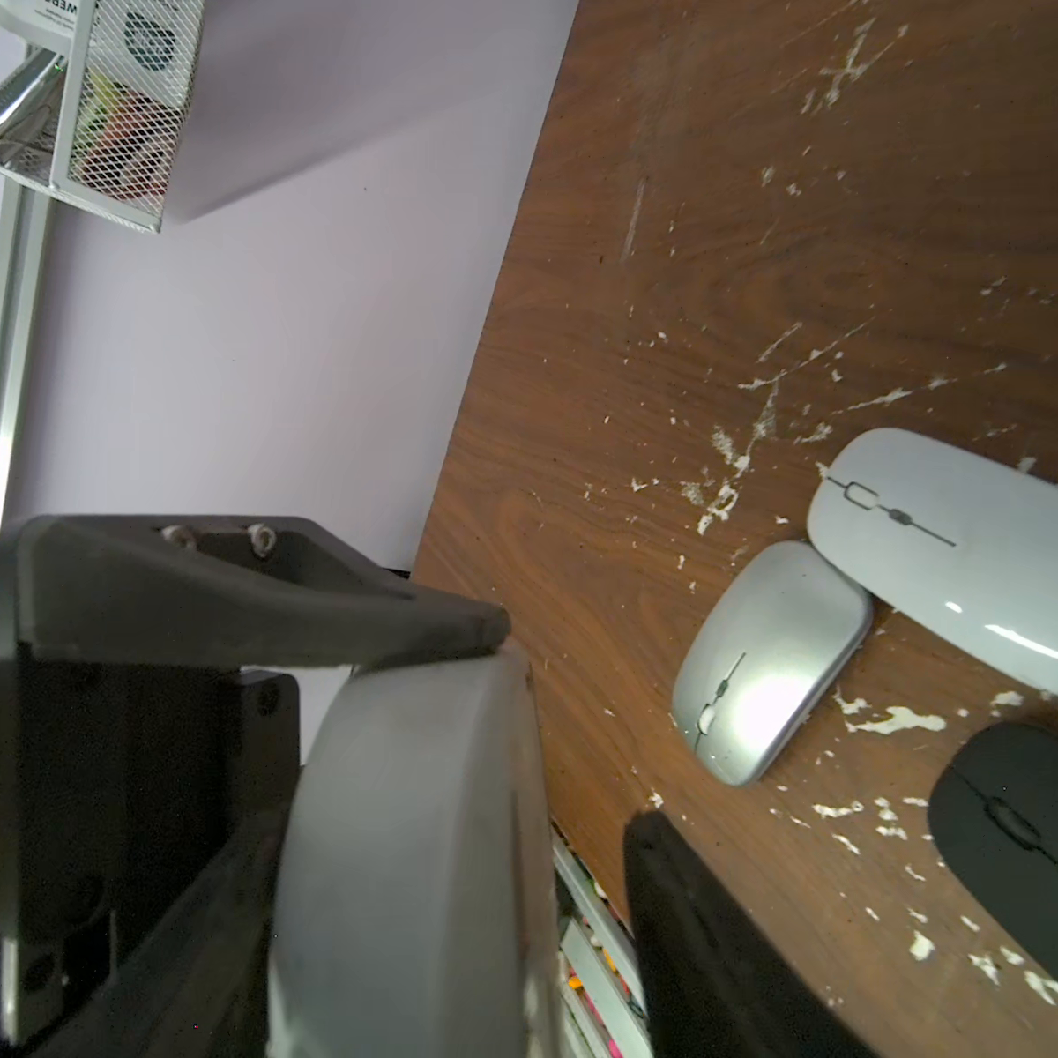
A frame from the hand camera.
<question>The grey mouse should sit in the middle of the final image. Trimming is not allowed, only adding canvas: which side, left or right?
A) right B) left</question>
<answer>A</answer>
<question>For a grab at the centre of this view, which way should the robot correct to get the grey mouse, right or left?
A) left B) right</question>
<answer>B</answer>
